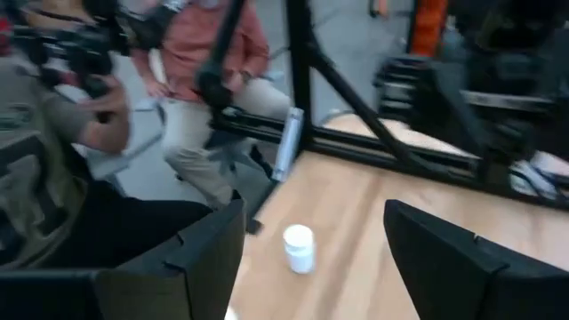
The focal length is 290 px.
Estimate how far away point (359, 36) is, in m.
3.357
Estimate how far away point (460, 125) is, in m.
0.191
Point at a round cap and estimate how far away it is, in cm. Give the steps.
Location: (299, 236)
Endpoints: (284, 236), (313, 236)
Size in the image = 313 - 284 = 29 px
Actual size ≈ 4.1 cm
Distance from the camera = focal length * actual size / size in the image = 290 * 4.1 / 29 = 41.0 cm
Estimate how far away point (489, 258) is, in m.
0.061
